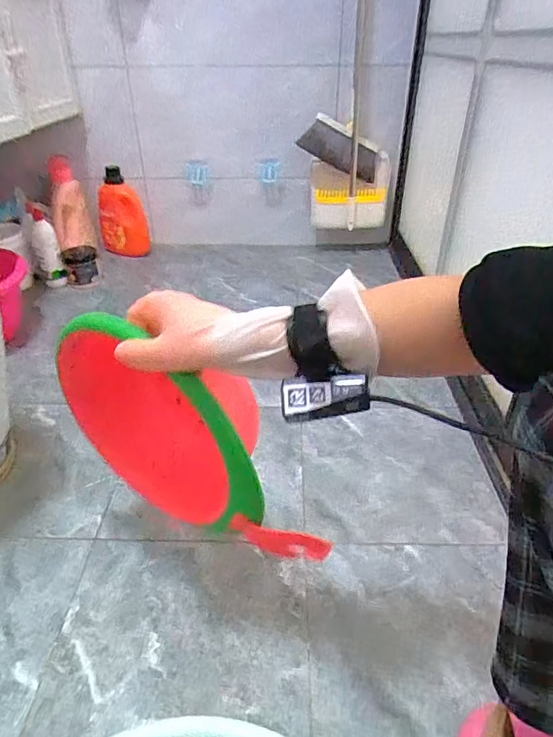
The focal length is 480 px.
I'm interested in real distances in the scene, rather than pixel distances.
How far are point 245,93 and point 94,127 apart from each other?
0.423 metres

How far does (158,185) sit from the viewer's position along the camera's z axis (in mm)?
1468

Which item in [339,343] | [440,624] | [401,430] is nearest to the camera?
[339,343]

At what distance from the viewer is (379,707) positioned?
20.28 inches

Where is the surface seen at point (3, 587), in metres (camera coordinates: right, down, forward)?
(-0.355, 0.284, 0.619)

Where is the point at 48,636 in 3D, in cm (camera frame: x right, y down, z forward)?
(-27.4, 32.3, 57.4)

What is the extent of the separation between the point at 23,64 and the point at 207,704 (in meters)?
1.234

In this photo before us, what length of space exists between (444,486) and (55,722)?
596 millimetres

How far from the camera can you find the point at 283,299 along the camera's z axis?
132.1 centimetres

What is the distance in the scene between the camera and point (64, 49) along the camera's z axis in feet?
4.337

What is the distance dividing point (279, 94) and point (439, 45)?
411mm

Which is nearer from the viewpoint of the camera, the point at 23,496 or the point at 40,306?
the point at 23,496

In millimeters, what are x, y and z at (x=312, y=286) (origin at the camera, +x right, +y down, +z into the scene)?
(103, -233, 1347)

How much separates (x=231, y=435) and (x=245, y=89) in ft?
3.677

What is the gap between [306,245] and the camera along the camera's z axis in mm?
1698

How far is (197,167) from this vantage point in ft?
4.680

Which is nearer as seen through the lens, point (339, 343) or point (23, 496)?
point (339, 343)

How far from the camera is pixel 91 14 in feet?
3.983

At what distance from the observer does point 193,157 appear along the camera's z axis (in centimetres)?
139.5

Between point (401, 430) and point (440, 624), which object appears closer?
point (440, 624)

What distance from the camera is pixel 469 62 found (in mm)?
910

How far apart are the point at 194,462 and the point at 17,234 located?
96.8 cm

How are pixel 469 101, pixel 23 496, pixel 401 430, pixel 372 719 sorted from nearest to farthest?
pixel 372 719, pixel 23 496, pixel 401 430, pixel 469 101
